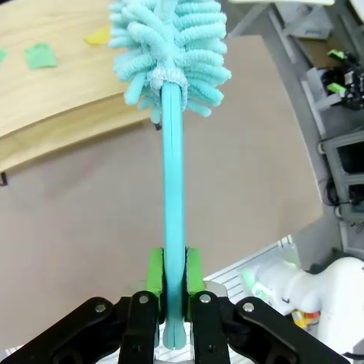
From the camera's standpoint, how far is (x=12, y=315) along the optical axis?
545 millimetres

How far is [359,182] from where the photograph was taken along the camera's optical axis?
1.634 metres

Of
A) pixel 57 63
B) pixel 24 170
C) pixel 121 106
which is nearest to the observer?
pixel 57 63

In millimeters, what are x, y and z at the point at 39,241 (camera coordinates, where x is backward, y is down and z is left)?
(-580, 140, 335)

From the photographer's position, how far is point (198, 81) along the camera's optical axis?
137 mm

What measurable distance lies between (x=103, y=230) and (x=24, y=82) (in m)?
0.417

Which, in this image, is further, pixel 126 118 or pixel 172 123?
pixel 126 118

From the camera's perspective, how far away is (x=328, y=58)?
75.89 inches

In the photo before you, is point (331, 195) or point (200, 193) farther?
point (331, 195)

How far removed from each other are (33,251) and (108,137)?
1.084 feet

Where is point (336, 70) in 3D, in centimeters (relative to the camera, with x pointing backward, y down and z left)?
(-192.4, -92.8, -129.6)

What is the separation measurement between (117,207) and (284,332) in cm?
58.2

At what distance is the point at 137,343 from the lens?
0.080 meters

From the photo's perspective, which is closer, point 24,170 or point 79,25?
point 79,25

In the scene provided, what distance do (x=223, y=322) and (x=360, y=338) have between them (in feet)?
2.287

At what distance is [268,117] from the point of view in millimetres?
759

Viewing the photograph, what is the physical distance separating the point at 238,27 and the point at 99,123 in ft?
3.295

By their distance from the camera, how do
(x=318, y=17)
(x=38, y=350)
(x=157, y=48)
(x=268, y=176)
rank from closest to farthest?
(x=38, y=350), (x=157, y=48), (x=268, y=176), (x=318, y=17)

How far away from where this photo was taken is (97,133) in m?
0.474

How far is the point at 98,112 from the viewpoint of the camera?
1.562ft

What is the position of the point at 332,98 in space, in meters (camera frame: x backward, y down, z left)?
(-1.762, -0.618, -1.114)

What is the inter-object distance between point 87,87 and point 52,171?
0.365 metres

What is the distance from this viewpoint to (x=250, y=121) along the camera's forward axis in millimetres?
741
